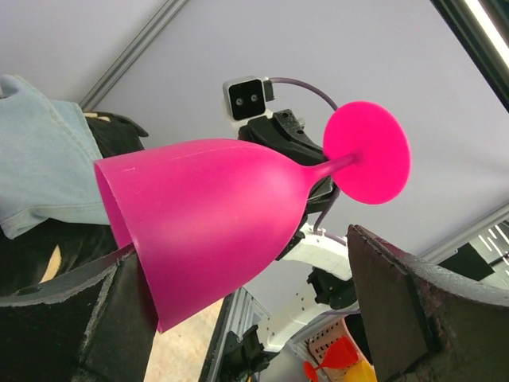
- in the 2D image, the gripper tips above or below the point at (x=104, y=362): above
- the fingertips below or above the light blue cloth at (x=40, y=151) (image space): below
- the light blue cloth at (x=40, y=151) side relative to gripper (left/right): left
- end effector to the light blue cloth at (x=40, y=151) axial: 25 cm
